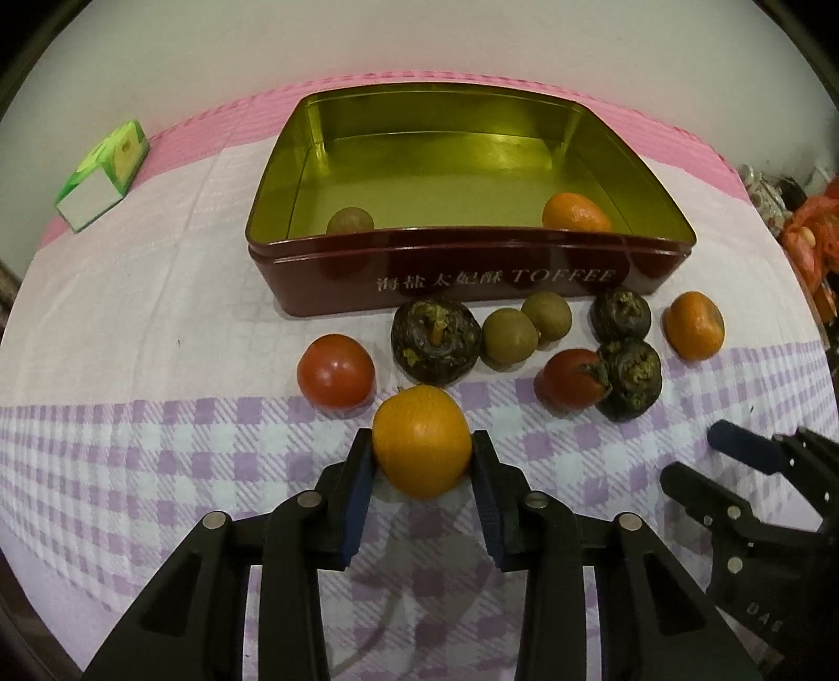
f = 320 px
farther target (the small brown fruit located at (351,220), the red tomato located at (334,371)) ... small brown fruit
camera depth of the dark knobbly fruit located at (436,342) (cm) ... 13
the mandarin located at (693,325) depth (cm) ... 13
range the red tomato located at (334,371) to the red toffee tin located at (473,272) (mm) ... 71
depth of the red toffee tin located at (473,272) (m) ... 0.14
